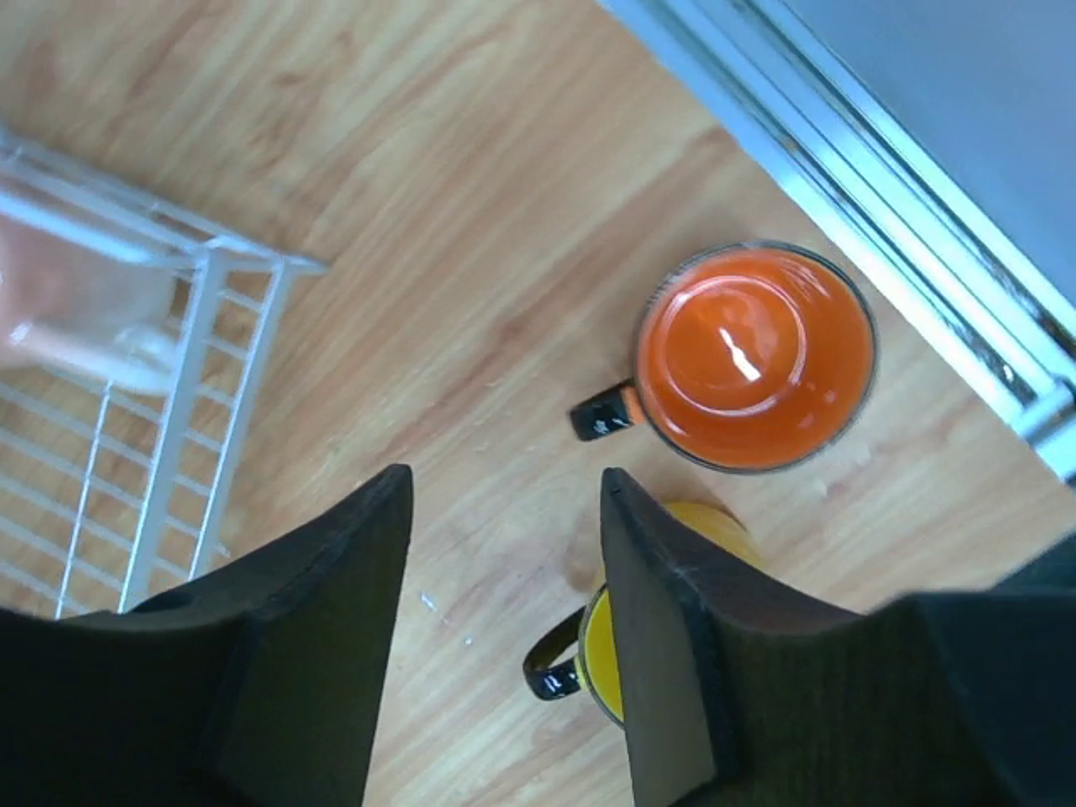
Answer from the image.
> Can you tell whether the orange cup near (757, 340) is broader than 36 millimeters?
Yes.
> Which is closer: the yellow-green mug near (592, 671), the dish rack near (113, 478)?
It's the yellow-green mug.
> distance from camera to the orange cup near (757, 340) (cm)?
I'd estimate 31.8 centimeters.
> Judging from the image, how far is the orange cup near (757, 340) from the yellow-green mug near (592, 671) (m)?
Estimated: 0.172 meters.
